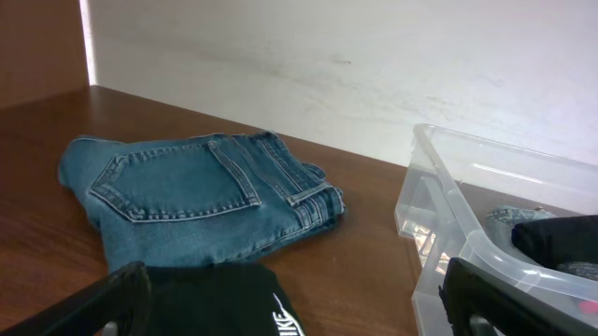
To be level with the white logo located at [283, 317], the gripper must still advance 8.7 centimetres.
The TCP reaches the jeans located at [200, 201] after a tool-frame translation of 10.2 centimetres left, 9.5 centimetres down and 19.4 centimetres forward.
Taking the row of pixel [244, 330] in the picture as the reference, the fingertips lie above it.
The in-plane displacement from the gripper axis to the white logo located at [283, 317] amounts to 1.2 centimetres left and 13.2 centimetres down.
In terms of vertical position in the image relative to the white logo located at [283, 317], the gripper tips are further up.
